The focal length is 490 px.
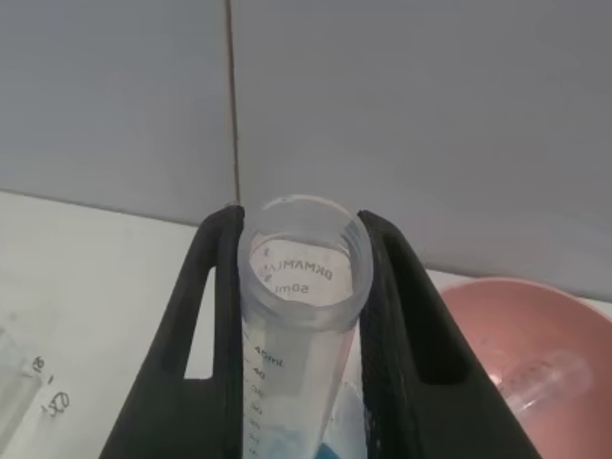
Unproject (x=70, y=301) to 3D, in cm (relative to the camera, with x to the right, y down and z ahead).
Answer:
(-19.7, 6.0, 39.0)

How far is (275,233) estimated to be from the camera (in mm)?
115

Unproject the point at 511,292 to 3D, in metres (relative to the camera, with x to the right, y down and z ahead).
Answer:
(0.138, 0.043, 0.345)

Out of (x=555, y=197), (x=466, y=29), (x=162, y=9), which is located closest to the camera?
(x=466, y=29)

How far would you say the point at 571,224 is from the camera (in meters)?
0.381

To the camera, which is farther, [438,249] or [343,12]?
[438,249]

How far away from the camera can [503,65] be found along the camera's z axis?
306 millimetres

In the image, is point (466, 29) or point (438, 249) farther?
point (438, 249)

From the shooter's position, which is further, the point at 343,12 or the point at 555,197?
the point at 555,197

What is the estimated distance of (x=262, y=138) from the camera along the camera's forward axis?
375mm

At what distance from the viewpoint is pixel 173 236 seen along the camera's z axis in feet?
1.467

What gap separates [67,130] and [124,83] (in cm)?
8.4

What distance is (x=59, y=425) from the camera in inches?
12.53

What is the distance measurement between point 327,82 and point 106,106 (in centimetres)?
17.7

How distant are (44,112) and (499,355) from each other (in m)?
0.404

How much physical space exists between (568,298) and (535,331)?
0.033 m

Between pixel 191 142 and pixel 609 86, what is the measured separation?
0.282 m

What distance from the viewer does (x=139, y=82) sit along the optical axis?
1.172ft

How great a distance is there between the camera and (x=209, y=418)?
0.231ft

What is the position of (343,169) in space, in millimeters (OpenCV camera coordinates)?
(28, -45, 383)

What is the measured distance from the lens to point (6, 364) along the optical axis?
1.022ft

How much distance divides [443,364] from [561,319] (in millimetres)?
296

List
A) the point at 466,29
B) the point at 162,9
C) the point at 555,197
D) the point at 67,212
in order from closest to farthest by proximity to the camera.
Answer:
the point at 466,29 < the point at 162,9 < the point at 555,197 < the point at 67,212
